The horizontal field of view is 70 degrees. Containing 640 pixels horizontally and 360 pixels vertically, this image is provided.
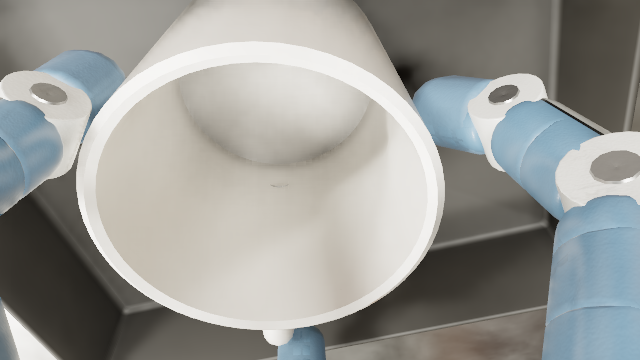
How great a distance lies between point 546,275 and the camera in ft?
0.69

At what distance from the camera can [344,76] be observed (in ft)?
0.29

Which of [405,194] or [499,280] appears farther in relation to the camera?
[499,280]

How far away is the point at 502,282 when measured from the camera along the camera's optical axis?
8.36 inches

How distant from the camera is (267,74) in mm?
173

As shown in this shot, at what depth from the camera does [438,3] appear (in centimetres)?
16.8

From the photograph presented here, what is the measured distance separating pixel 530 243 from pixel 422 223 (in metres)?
0.14

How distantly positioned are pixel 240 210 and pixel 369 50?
8.4cm

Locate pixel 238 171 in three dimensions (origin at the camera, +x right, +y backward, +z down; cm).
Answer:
(-3.3, -18.6, -0.3)

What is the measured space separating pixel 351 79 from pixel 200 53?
0.095ft

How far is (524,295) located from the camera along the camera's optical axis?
204 millimetres

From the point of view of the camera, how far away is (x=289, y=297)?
14.0cm

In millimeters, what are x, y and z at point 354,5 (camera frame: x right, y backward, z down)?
(11, -151, -58)

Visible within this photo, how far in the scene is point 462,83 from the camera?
11.1 cm

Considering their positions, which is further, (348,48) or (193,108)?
(193,108)

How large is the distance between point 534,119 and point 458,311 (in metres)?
0.14

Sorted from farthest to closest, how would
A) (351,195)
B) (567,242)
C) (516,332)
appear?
(516,332) > (351,195) > (567,242)

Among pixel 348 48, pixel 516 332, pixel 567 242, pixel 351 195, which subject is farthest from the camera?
pixel 516 332

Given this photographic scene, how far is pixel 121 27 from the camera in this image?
0.551 ft

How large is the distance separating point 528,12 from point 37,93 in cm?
16.3

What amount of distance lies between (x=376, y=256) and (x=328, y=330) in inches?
3.75

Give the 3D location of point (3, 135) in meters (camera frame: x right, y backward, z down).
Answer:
(-0.054, -0.078, -0.008)

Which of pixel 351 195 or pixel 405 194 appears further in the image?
pixel 351 195
